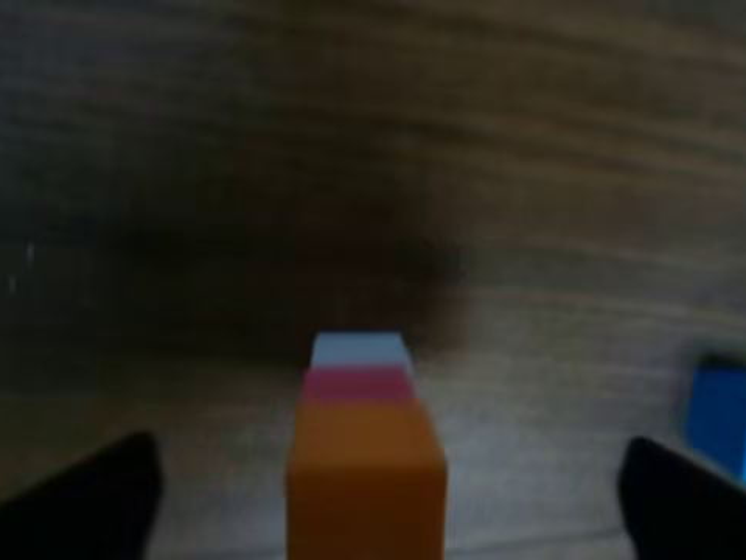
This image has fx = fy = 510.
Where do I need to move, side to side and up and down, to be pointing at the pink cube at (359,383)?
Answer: 0.7 cm to the left, then 0.3 cm up
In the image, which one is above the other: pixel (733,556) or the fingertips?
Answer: the fingertips
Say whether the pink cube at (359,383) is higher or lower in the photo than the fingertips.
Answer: higher
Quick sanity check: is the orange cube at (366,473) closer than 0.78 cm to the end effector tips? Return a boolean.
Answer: false
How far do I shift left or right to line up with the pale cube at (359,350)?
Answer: 1.0 cm to the left
